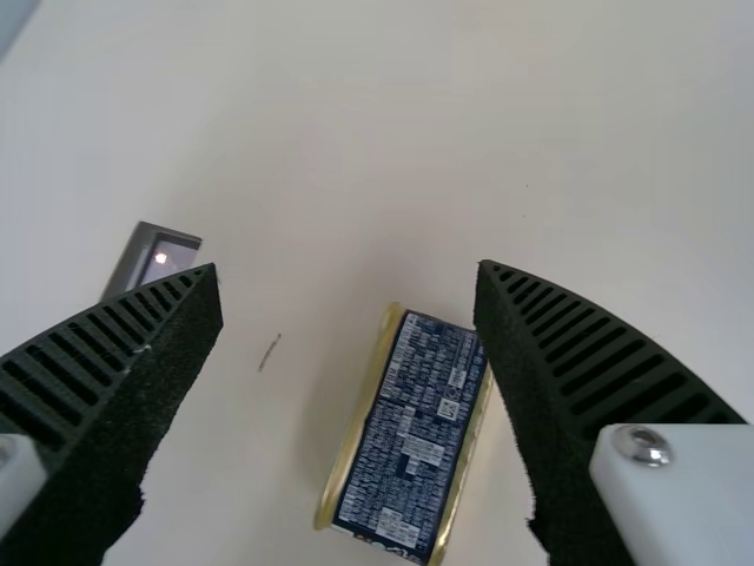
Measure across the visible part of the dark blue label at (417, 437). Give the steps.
Real size ≈ 3.8 cm
Edges: (366, 420), (459, 451)
Apparent size = sqrt((459 - 366)^2 + (451 - 420)^2) = 98 px
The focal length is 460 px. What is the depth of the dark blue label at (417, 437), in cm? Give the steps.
Depth = focal length * real size / apparent size = 460 * 3.8 / 98 = 17.8 cm
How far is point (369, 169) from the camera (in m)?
0.282
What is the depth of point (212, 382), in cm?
25.7
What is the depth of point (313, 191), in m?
0.285
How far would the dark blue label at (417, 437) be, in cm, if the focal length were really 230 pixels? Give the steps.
Depth = focal length * real size / apparent size = 230 * 3.8 / 98 = 8.9 cm
